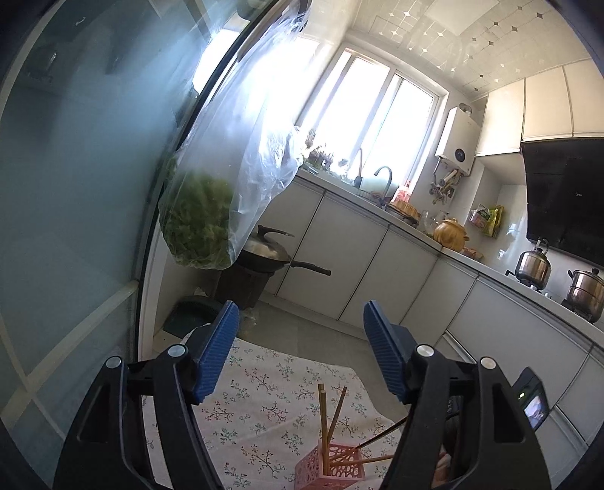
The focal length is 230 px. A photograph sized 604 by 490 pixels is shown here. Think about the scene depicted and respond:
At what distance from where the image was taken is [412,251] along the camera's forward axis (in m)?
1.255

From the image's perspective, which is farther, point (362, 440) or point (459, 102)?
point (459, 102)

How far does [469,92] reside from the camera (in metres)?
1.388

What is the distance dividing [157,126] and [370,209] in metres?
1.123

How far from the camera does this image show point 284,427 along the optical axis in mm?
356

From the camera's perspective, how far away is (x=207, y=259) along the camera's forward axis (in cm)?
22.8

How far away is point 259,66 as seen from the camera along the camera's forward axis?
8.36 inches

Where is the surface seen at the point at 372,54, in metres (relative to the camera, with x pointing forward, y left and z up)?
(1.546, -0.650, 1.805)

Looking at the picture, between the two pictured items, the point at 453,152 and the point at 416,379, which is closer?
the point at 416,379

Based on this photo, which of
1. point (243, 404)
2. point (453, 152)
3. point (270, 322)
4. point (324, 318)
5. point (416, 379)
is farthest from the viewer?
point (453, 152)

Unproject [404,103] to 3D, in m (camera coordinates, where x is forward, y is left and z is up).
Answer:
(1.684, -0.931, 1.310)

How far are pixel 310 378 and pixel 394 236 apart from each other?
3.120 ft

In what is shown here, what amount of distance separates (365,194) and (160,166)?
4.905ft

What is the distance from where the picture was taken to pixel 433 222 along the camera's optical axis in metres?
1.564

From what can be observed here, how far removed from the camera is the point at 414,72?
1.532 m

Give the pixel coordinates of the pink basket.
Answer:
(335,471)

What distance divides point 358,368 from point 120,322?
3.765 feet

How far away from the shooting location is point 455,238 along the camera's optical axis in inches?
46.03
